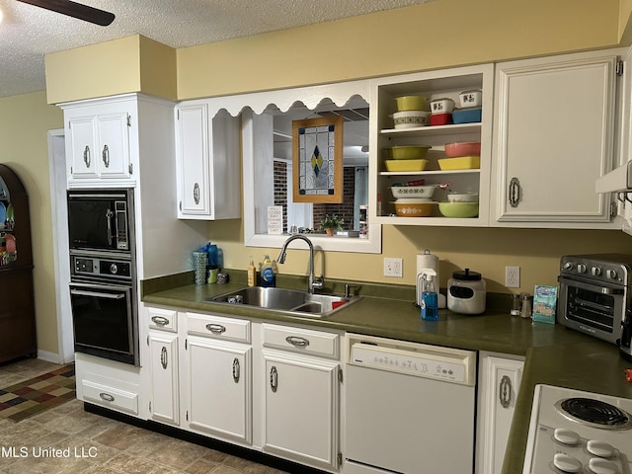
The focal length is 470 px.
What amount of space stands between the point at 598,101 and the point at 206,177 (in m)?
2.18

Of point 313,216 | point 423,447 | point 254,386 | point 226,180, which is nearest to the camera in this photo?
point 423,447

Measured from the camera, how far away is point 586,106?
2053 mm

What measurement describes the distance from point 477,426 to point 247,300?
164 centimetres

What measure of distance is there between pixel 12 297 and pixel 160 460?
2438mm

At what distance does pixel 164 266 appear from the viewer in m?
3.12

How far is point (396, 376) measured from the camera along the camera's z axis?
2188 millimetres

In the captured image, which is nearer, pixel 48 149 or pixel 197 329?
pixel 197 329

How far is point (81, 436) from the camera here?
2977mm

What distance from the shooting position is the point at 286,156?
591 cm

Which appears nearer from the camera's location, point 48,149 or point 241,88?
point 241,88

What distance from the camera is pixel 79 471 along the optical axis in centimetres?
260

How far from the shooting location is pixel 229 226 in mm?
3400

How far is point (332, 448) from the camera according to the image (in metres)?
2.41

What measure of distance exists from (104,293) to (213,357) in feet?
2.98

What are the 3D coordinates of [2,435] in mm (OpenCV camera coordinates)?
(-1971, 1251, 2980)

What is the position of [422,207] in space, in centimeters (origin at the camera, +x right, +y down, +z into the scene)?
(55, -15, 246)

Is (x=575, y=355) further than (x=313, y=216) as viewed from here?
No

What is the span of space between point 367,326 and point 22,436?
2366mm

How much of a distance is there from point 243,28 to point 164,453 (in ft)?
8.23

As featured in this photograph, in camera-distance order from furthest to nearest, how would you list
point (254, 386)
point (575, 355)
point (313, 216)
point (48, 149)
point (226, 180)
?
point (313, 216) > point (48, 149) > point (226, 180) > point (254, 386) > point (575, 355)

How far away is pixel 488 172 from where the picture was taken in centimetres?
227

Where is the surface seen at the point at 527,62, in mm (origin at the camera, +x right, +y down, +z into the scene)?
(961, -790, 2150)
